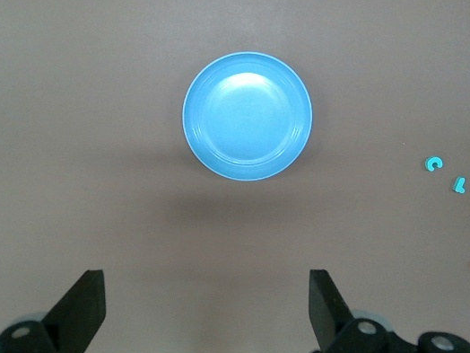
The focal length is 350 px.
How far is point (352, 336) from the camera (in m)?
0.101
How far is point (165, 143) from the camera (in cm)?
56.3
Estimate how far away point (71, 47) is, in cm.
53.5
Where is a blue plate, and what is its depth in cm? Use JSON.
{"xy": [248, 110], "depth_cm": 54.7}
